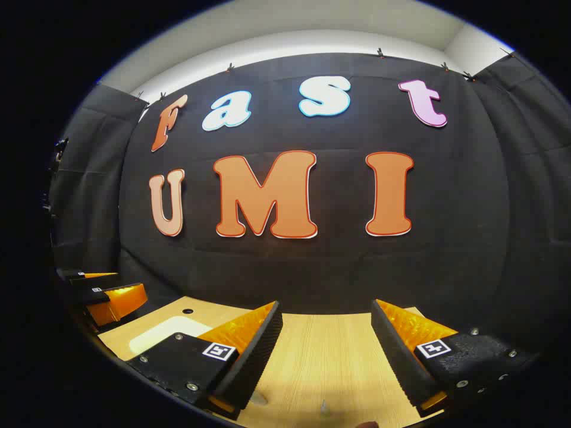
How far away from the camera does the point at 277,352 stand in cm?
42.9

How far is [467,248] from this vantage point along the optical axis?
46.8 centimetres

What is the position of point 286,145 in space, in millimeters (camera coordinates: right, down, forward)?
(-5, -254, 600)

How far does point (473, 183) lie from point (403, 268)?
0.47 meters

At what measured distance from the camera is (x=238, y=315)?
0.67 metres

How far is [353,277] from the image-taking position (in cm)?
60.7

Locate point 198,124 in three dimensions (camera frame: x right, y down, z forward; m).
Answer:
(-0.385, -0.420, 0.669)

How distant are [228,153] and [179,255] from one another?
53.8cm

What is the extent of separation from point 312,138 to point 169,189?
2.044ft

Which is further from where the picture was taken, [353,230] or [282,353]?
[353,230]

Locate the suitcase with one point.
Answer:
(169, 332)

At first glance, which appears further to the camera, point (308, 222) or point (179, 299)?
point (179, 299)

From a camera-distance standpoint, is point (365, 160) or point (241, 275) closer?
point (365, 160)

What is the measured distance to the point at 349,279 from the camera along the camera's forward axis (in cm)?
61.1

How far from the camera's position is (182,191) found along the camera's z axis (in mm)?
701

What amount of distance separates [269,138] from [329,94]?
11.36 inches

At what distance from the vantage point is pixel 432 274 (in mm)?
542

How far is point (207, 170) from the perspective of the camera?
0.67m
